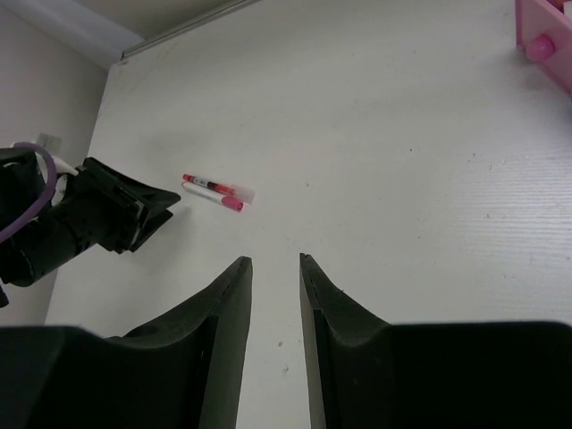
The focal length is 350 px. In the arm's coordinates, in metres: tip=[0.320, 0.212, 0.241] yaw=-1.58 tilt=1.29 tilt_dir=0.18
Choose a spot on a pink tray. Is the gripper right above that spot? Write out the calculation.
Pink tray: at (542, 27)
Going straight down, the gripper lands at: (411, 307)
Offset right in the picture ≈ 0.139 m
Offset up in the picture ≈ 0.192 m
Picture right, in the arm's axes = (cos(yaw), sin(yaw)) = (cos(-1.58), sin(-1.58)) = (-0.009, -1.000)
Picture up, in the arm's axes = (-sin(yaw), cos(yaw)) = (1.000, -0.009)
Move = offset right × picture right + offset up × picture up = 0.139 × (-0.009, -1.000) + 0.192 × (1.000, -0.009) = (0.191, -0.141) m
Goal = tip + move = (0.320, 0.212) + (0.191, -0.141) = (0.511, 0.071) m
Distance to move = √(0.191² + (-0.141)²) = 0.237 m
Lined up (within 0.02 m)? 0.237 ≥ 0.02, so no
